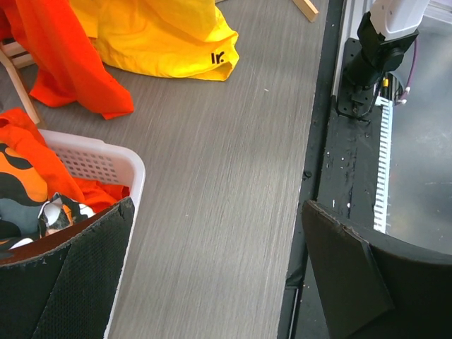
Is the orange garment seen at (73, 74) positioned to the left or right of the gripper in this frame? left
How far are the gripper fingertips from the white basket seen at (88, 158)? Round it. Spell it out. eleven inches
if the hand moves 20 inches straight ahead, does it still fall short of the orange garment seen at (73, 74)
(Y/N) N
